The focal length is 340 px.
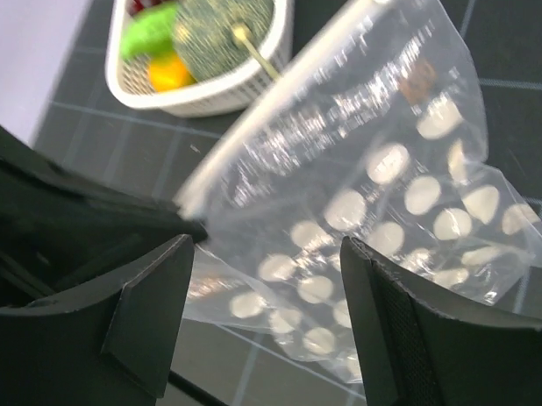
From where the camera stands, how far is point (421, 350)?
0.071 metres

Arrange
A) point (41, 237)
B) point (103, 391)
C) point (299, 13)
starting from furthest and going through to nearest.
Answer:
1. point (299, 13)
2. point (41, 237)
3. point (103, 391)

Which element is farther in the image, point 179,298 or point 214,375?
point 214,375

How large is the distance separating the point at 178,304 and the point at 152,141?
16.23 inches

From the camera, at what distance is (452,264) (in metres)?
0.294

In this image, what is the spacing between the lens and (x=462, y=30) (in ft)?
1.159

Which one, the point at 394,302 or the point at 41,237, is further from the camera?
the point at 41,237

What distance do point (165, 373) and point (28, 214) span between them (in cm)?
9.3

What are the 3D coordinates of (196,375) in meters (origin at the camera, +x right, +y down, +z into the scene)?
(-0.085, 0.196, 0.387)

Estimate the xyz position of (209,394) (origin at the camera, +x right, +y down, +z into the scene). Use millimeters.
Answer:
(-68, 211, 376)

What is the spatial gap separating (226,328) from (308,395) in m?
0.111

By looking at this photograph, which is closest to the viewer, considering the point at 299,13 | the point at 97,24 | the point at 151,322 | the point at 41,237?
the point at 151,322

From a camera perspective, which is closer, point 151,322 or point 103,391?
point 103,391

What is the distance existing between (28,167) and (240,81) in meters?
0.233

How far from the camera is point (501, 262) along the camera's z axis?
0.291 m

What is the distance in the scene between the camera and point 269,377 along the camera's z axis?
35.4 cm

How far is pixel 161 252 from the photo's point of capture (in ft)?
0.381

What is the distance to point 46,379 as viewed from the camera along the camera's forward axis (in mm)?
58

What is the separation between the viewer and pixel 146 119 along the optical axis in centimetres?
51.0

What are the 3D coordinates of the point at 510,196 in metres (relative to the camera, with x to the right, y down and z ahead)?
(0.213, -0.005, 0.302)

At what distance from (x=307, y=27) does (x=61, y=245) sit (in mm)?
389

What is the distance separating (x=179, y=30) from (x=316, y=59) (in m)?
0.243

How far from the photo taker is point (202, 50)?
345 millimetres
